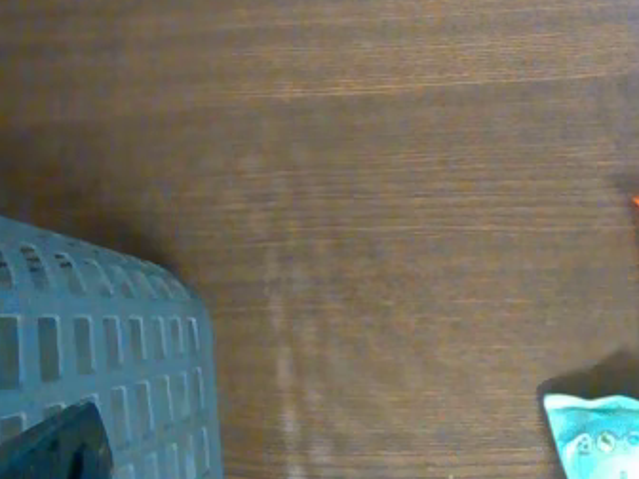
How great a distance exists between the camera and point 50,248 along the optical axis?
12.60 inches

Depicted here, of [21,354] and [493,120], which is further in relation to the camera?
[493,120]

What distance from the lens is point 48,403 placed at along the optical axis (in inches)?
10.75

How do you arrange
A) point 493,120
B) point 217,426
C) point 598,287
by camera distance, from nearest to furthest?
point 598,287 → point 493,120 → point 217,426

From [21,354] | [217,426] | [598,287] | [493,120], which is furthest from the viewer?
[217,426]

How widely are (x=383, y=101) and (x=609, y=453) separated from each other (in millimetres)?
274

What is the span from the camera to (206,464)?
42.3 cm

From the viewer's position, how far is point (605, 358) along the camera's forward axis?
0.373m

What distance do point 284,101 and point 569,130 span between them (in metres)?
0.207

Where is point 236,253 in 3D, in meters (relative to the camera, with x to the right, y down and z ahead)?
(-0.058, 0.010, 0.463)

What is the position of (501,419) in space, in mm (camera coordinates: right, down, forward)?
(118, 117, 391)

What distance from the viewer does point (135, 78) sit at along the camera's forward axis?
1.660ft

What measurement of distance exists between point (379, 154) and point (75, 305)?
0.724ft

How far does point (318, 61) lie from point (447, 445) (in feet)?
0.936

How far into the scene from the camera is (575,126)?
39.3cm

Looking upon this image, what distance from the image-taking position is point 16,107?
1.767ft

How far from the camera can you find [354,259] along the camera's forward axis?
0.434 meters

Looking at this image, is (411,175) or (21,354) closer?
(21,354)

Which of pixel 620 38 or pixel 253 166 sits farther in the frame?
pixel 253 166

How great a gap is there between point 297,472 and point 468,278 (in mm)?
176

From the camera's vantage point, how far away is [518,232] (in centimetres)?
39.9

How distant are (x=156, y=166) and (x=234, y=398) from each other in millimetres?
183

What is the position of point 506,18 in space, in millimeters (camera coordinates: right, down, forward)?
(131, -156, 415)
